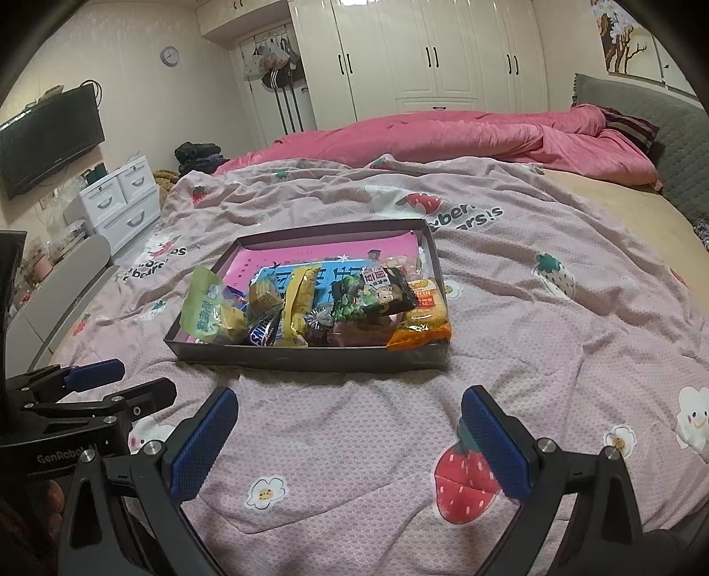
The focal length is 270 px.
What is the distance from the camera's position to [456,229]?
0.344 metres

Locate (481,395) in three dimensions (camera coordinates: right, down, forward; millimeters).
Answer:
(52, 34, 96)

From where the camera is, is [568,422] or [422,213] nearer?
[568,422]

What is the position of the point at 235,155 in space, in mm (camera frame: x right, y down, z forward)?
(-1290, -1711, 2468)

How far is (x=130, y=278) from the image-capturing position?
0.422 meters

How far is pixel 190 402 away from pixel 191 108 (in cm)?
274.6

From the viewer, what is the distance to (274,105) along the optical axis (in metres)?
2.477

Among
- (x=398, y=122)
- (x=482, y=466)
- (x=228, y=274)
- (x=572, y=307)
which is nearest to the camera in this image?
(x=482, y=466)

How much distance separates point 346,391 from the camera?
0.712 ft

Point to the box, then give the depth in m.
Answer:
(310, 357), 0.226 m

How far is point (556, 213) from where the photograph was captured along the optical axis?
334mm

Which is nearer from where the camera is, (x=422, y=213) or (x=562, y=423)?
(x=562, y=423)

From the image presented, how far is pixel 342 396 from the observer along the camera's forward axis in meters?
0.214

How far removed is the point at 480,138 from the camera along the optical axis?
639 millimetres

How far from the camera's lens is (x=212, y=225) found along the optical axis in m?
0.510

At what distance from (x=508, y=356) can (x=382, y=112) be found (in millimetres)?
2631

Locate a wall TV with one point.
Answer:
[49, 138]

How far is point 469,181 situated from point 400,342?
1.432 feet

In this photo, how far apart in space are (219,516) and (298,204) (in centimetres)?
50.5
